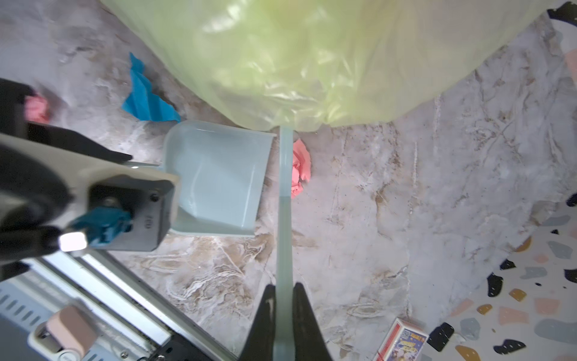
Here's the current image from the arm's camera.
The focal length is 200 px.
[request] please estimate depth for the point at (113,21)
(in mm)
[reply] 232 mm
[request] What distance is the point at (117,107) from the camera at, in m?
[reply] 0.246 m
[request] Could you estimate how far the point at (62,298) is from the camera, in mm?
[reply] 271 mm
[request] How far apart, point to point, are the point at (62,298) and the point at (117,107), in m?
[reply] 0.251 m
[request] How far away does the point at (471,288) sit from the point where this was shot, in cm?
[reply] 37.8 cm
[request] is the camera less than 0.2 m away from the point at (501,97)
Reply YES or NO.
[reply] NO
